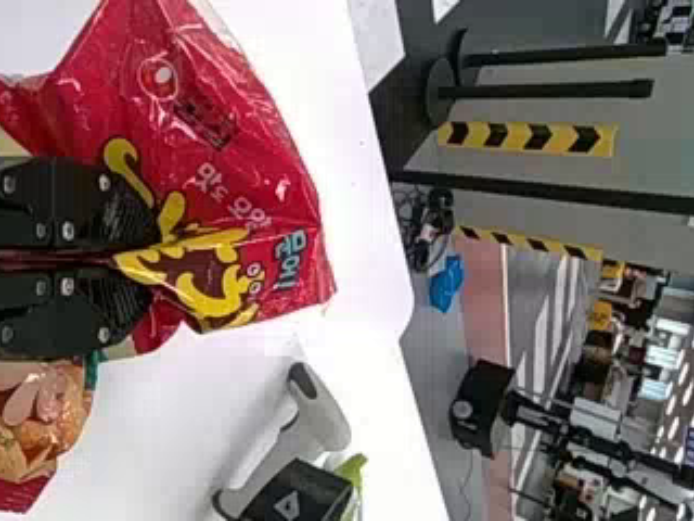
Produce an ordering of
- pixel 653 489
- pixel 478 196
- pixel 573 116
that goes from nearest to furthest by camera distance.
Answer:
pixel 573 116 → pixel 478 196 → pixel 653 489

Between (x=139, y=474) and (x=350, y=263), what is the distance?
0.31 m

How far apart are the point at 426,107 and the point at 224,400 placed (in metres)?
2.05

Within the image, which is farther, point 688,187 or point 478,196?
point 478,196

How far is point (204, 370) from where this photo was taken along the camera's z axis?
0.40 m

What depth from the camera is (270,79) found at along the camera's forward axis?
39.1cm

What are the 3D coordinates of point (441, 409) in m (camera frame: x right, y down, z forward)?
(0.671, 1.072, 3.457)

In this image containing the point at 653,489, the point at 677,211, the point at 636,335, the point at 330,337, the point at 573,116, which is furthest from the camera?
the point at 636,335

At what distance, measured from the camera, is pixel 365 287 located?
0.60 metres

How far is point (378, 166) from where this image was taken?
565 mm

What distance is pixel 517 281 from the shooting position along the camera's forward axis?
4.57 metres

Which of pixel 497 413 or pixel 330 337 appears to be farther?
pixel 497 413

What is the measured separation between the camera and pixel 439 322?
3.07 m

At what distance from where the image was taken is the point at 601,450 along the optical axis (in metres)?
3.11

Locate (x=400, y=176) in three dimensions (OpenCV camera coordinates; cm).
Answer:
(18.8, -30.3, 172.4)

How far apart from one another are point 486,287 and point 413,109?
202.6cm

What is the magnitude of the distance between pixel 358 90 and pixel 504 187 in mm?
1138

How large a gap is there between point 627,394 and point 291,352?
37.777ft

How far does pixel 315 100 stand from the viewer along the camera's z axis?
44.6cm

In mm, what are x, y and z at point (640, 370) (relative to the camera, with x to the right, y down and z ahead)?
(6076, 2280, 10250)

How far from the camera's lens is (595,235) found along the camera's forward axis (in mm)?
2364

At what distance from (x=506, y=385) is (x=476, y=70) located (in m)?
2.21

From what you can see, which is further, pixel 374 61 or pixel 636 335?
pixel 636 335
